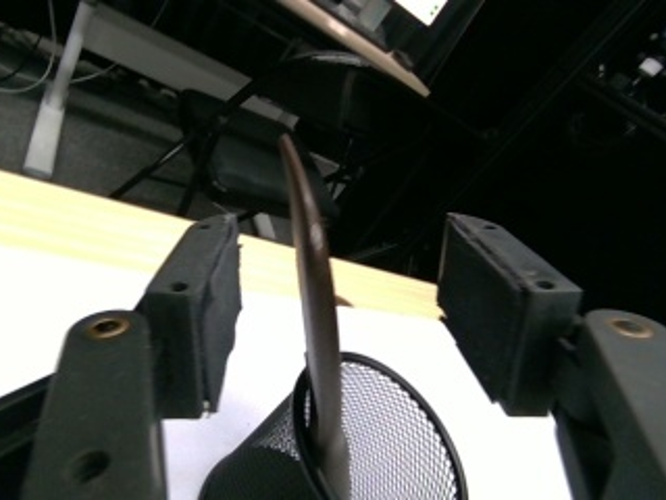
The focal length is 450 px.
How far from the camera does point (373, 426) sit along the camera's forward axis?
234mm

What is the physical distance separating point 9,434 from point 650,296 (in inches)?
48.79

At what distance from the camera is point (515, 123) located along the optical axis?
1.265 m

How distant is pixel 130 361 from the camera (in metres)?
0.060

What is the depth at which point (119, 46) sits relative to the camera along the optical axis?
4.390 feet

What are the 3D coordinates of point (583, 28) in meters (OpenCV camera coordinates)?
(0.633, -0.561, 1.164)

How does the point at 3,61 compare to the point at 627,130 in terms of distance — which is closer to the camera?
the point at 627,130

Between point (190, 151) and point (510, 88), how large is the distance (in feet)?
2.909

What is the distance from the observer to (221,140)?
1.012 meters

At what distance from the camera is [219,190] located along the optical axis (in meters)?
0.934

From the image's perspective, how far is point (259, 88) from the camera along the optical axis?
0.837m

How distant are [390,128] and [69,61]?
3.188 ft

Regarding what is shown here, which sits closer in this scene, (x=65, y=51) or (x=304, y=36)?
(x=304, y=36)

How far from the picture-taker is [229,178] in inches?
37.01

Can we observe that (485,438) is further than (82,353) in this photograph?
Yes

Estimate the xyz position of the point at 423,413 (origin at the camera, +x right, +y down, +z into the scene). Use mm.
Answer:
(44, 80, 224)

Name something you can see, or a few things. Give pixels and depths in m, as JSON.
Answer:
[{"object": "long dark flat stick", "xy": [317, 301], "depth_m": 0.108}]

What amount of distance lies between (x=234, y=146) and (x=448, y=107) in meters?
0.652
